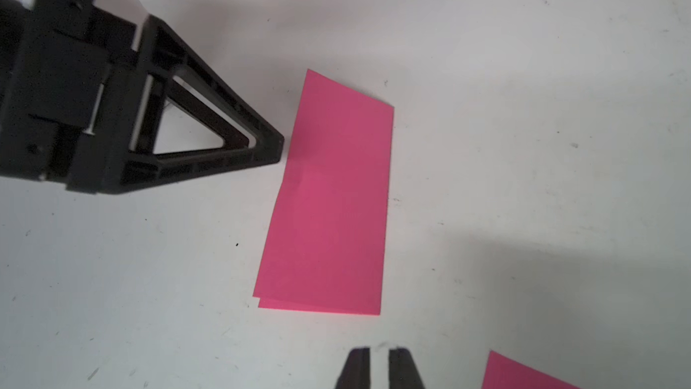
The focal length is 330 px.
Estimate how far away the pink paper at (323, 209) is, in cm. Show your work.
Physical span ≈ 14.5 cm
Edge pixels: (316, 311), (333, 81)
Span in pixels = √((333 − 316)² + (311 − 81)²) = 231 px
Depth = focal length × physical span ÷ span in pixels = 330 × 14.5 ÷ 231 = 20.7 cm
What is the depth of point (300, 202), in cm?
20.5
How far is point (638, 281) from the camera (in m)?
0.17
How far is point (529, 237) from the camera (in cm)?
19.0
